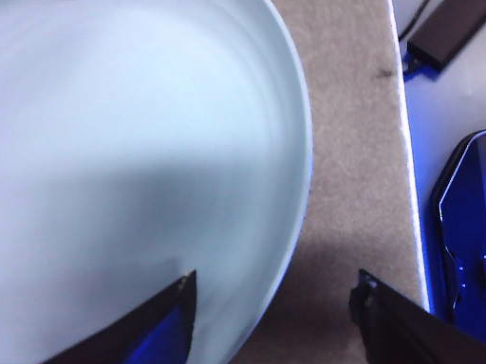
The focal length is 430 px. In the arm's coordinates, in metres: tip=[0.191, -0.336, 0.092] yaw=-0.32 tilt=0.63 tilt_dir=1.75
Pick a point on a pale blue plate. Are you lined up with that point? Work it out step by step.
Pale blue plate: at (128, 160)
Where the gripper would land, going straight down: (283, 285)
Offset right in the image ≈ -0.080 m
Offset up in the image ≈ 0.056 m
Image right, in the arm's axes = (cos(yaw), sin(yaw)) = (cos(-0.32), sin(-0.32)) = (0.949, -0.315)
Image up, in the arm's axes = (-sin(yaw), cos(yaw)) = (0.315, 0.949)
Move = offset right × image right + offset up × image up = -0.080 × (0.949, -0.315) + 0.056 × (0.315, 0.949) = (-0.058, 0.078) m
New position = tip + move = (0.191, -0.336) + (-0.058, 0.078) = (0.133, -0.258) m
Length of the move = √((-0.058)² + 0.078²) = 0.097 m
Lined up (within 0.02 m)? 0.097 ≥ 0.02, so no
